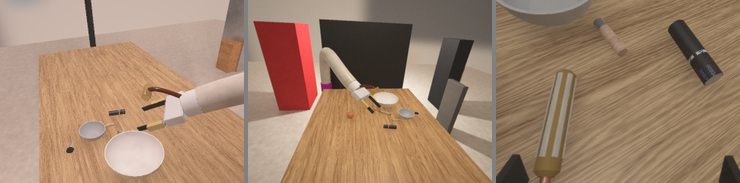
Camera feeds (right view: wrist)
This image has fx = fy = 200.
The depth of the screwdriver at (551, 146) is 5 in.
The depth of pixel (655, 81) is 7 in.
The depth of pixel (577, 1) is 8 in.
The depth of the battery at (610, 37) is 7 in.
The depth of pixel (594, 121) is 6 in.
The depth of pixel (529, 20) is 6 in.
